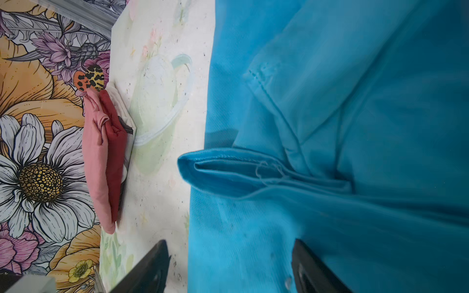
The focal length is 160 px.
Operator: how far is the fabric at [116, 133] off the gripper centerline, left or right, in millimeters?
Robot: 205 mm to the left
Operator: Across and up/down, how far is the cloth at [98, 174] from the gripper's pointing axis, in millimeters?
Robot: 233 mm to the left, then 74 mm down
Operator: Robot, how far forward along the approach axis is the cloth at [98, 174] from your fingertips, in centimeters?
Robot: 18.9 cm
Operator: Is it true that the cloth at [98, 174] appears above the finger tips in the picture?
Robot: yes
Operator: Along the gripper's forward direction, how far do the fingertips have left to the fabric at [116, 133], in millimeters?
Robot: 225 mm
